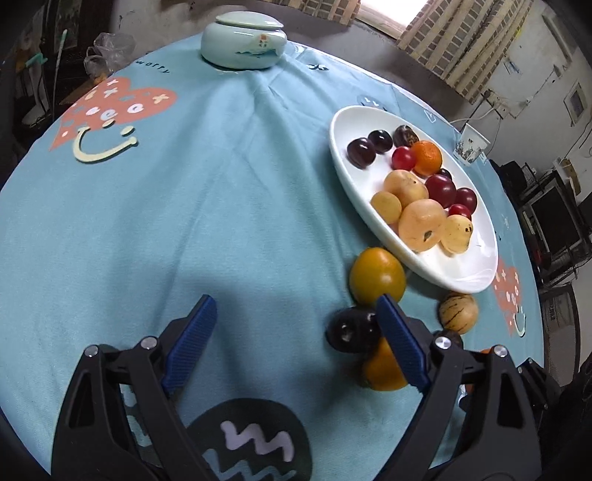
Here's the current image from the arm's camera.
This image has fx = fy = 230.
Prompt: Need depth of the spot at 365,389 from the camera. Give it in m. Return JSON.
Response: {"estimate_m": 0.117}

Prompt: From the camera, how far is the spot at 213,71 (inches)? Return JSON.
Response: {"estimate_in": 9.6}

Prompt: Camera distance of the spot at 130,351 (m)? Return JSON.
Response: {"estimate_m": 0.058}

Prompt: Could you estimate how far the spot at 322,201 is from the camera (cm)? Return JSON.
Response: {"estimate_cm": 17.6}

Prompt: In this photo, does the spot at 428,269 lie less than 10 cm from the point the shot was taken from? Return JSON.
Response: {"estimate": false}

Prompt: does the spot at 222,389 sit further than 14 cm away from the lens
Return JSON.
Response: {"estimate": false}

